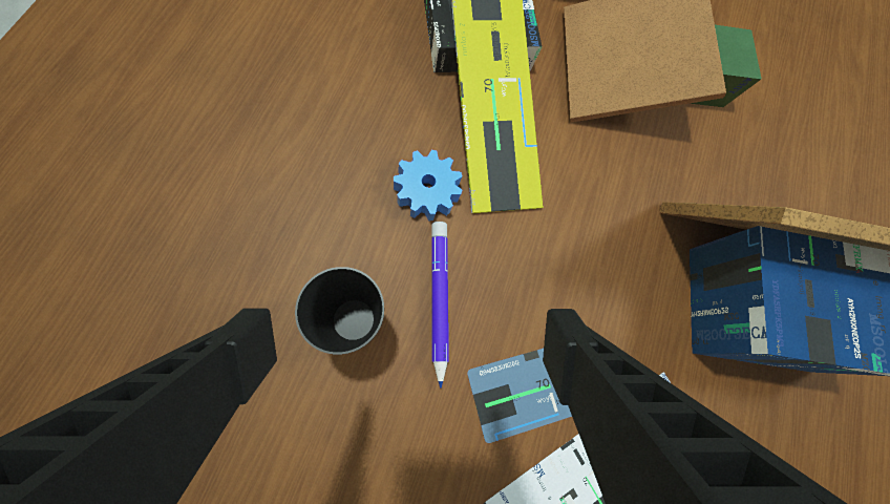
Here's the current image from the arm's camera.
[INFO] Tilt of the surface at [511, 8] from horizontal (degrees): 12°
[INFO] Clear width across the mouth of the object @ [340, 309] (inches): 2 in
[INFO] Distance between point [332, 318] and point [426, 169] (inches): 5 in
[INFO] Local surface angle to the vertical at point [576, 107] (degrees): 63°
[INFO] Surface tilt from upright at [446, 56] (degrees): 0°
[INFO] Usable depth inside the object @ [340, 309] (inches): 3 in
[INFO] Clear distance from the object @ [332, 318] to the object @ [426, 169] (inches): 3 in
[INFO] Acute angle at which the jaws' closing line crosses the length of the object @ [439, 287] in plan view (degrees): 89°
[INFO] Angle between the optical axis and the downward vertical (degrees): 16°
